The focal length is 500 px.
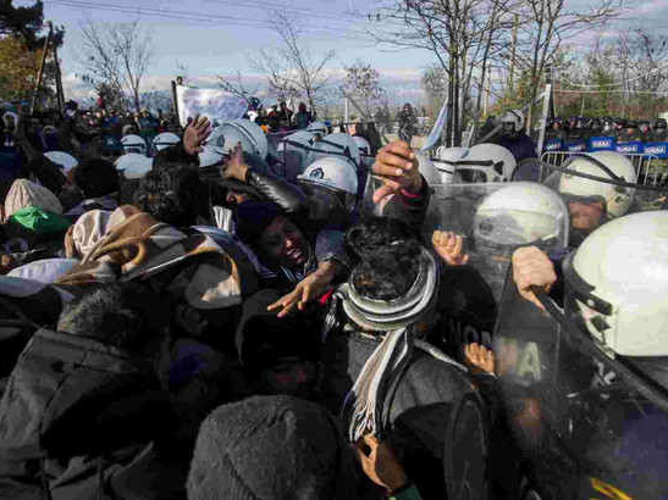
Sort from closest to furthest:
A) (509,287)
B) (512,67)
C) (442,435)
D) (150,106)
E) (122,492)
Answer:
(122,492) < (509,287) < (442,435) < (512,67) < (150,106)

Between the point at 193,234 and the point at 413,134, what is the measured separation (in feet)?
42.1

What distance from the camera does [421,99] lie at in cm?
3483

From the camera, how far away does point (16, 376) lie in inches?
47.3

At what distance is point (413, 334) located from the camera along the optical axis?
1.87m

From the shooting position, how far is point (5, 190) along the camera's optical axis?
13.8ft

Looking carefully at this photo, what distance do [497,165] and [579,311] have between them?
3.71 meters

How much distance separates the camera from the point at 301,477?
946mm

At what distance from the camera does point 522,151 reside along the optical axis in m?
7.02

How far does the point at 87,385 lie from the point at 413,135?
13689 mm

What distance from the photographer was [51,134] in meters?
8.56

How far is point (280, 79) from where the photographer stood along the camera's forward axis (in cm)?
1864

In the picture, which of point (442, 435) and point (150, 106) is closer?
point (442, 435)

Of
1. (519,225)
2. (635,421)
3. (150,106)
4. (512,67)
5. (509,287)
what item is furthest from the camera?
(150,106)

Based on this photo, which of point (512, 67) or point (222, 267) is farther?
point (512, 67)

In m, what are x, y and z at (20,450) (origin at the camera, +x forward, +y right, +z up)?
(1.12, -0.71, -0.45)

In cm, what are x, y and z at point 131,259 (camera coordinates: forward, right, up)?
(218, -89, -4)

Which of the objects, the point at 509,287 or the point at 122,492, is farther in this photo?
the point at 509,287

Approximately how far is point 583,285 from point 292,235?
6.31 feet

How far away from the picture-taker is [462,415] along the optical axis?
110 centimetres

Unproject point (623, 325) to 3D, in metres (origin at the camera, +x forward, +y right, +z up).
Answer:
(1.09, 0.62, -0.16)

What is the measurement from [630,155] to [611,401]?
10.9 meters

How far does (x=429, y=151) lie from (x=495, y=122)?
4.51 ft
